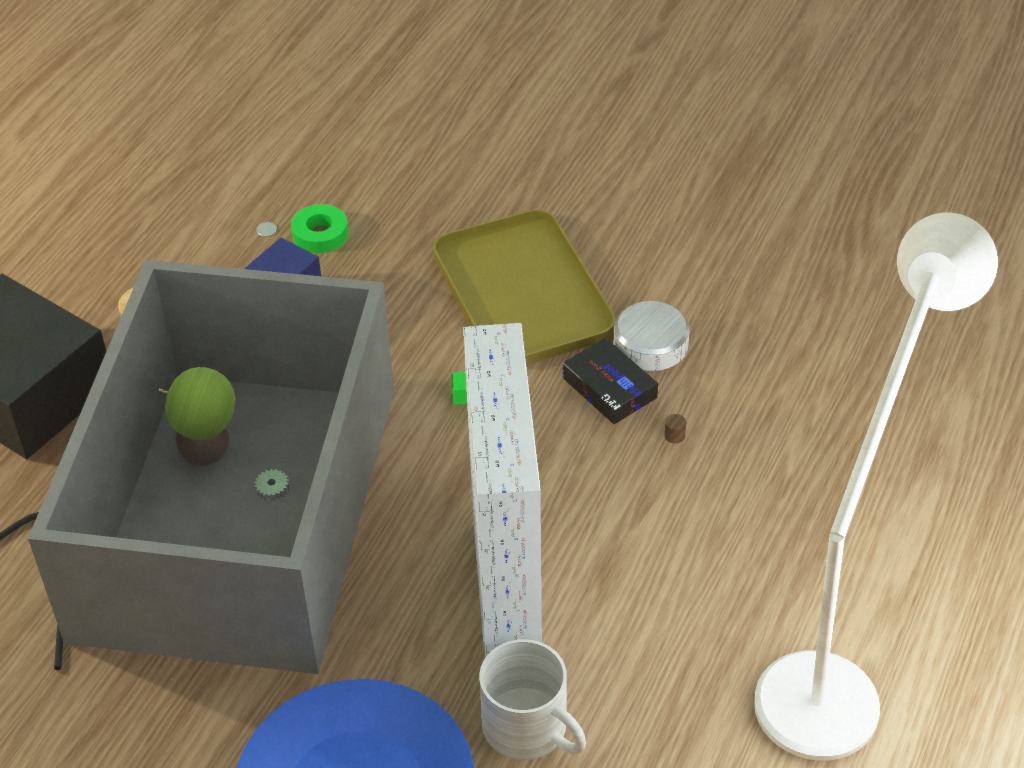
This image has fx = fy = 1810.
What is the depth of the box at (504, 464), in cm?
170.1
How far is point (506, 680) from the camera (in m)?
1.745
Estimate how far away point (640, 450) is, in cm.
196.9
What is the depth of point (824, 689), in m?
1.699
